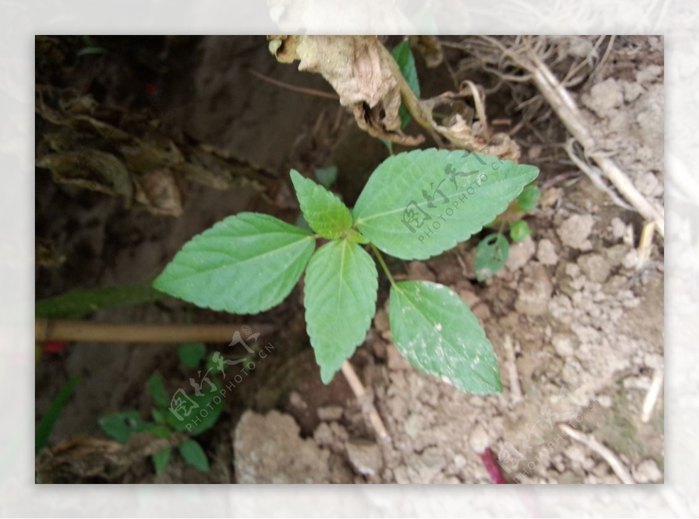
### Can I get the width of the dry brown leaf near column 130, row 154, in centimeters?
2.7

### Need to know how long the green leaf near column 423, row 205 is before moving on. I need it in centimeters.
4.6

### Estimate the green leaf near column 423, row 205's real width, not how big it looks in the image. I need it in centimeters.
2.5

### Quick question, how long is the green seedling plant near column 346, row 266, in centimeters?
9.8

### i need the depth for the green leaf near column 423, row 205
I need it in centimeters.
17.1

